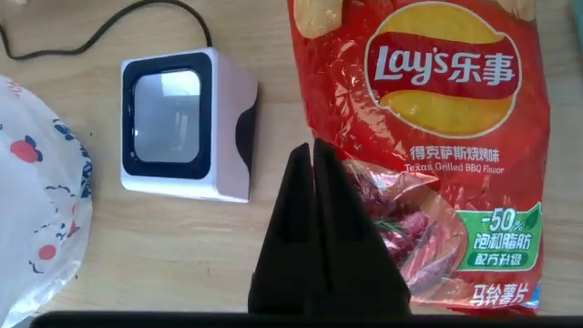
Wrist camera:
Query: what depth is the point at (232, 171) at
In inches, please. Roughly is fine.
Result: 9 in
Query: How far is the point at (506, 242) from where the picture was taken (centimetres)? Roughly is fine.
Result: 16 cm
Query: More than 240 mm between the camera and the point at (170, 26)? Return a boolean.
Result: True
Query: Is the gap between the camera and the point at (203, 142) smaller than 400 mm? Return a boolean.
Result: True
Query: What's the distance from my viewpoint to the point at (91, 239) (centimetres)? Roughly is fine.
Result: 32 cm
